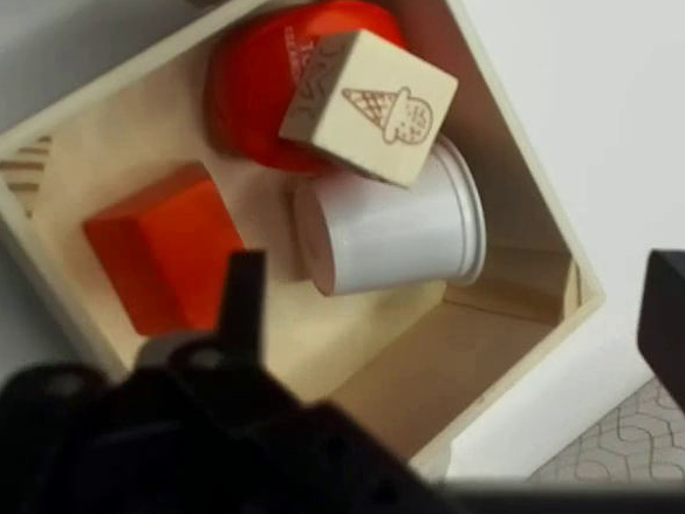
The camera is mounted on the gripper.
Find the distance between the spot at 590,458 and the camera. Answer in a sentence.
By my estimate, the spot at 590,458 is 33.8 cm from the camera.
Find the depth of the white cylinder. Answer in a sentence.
The depth of the white cylinder is 25.2 cm.
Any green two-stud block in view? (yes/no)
No.
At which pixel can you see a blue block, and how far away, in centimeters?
I can't spot any blue block.
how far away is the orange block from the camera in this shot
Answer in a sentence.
From where the picture was taken, the orange block is about 22.8 cm away.
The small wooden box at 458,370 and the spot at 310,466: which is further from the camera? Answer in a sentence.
Of the small wooden box at 458,370 and the spot at 310,466, the more distant from the viewpoint is the small wooden box at 458,370.
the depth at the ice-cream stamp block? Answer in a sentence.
The distance from the camera to the ice-cream stamp block is 22.5 cm.
